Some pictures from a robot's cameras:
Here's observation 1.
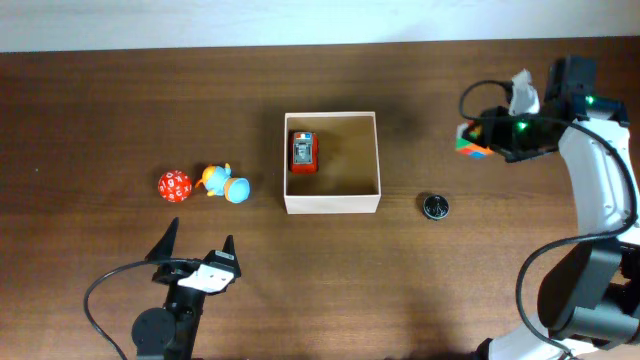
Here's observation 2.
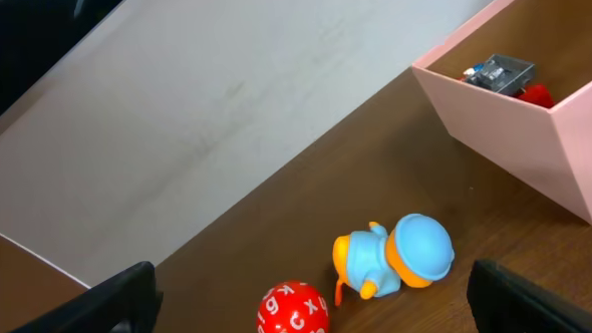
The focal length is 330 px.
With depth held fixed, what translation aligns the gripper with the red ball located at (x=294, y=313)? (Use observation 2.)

Aiming the tool tip at the red ball located at (x=294, y=313) without moving forward requires 1.8 centimeters left and 15.4 centimeters down.

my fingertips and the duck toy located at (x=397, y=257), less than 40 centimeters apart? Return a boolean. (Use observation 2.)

True

